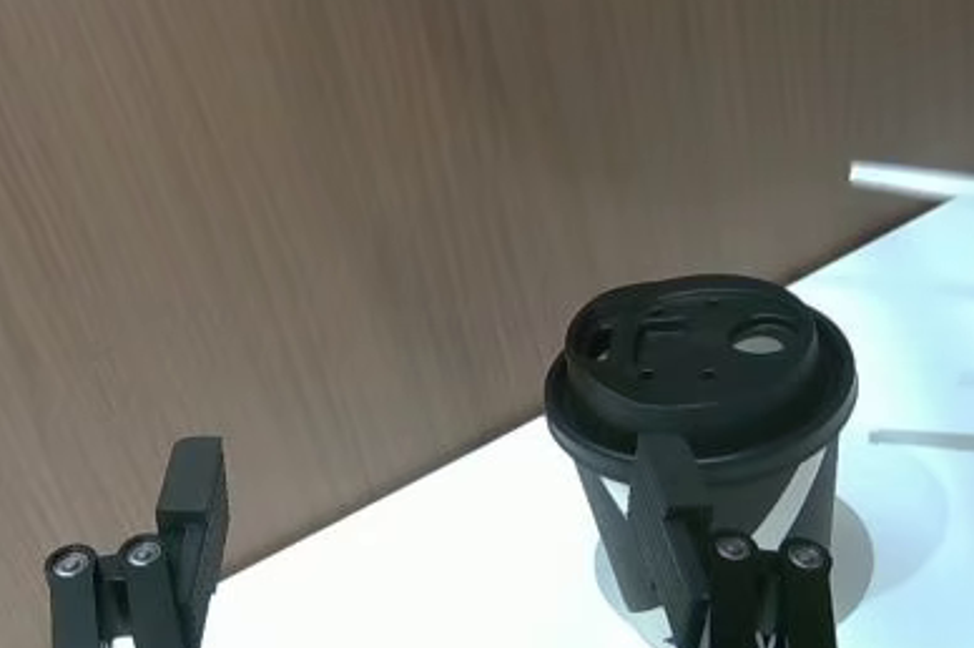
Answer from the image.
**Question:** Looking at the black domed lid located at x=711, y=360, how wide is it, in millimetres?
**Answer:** 85 millimetres

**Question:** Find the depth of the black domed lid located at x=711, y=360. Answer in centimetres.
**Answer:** 27.9 centimetres

